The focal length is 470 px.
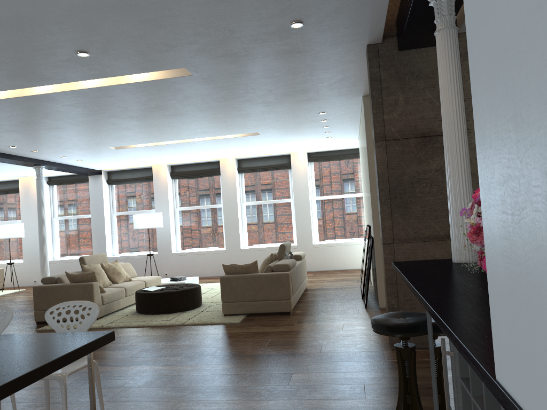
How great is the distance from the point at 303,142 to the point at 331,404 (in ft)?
25.1

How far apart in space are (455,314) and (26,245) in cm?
1357

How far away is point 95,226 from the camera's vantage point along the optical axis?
1272cm

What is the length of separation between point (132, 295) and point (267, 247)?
437 cm

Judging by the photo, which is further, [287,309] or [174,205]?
[174,205]

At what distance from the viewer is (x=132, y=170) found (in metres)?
12.9

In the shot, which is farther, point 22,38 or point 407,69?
point 407,69

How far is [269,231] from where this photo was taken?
1229 centimetres

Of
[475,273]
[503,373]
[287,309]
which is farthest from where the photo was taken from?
[287,309]

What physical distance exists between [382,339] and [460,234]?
207 cm

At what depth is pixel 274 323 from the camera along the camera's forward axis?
20.1 feet

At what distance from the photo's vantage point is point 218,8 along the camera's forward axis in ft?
12.0

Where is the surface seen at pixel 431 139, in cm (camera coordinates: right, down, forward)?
(153, -64, 456)

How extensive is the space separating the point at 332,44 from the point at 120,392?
3.68m

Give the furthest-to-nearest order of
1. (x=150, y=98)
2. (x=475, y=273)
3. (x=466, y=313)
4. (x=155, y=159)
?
(x=155, y=159)
(x=150, y=98)
(x=475, y=273)
(x=466, y=313)

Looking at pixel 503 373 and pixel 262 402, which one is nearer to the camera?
pixel 503 373

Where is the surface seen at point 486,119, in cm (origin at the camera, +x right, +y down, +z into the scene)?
(44, -18, 98)

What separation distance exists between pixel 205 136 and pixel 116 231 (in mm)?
5466

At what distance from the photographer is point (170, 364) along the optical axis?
4599mm

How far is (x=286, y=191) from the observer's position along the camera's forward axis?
12280mm

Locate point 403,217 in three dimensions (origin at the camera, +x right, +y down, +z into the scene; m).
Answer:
(1.26, 0.12, 4.59)

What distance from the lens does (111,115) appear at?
677cm

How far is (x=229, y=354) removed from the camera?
481 cm
